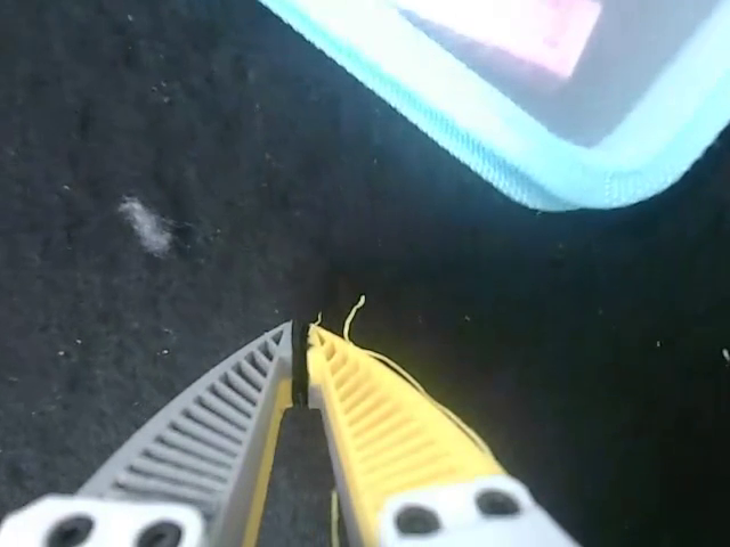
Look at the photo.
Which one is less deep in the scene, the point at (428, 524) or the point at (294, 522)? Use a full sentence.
Looking at the point at (428, 524) and the point at (294, 522), what sits nearer the lens is the point at (428, 524).
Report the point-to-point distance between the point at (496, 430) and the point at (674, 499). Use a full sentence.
Going straight from the point at (496, 430) to the point at (674, 499) covers 48 millimeters.
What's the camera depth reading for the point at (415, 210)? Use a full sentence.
The depth of the point at (415, 210) is 131 millimeters.
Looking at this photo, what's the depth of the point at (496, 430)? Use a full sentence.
Seen from the camera, the point at (496, 430) lies at a depth of 134 millimeters.
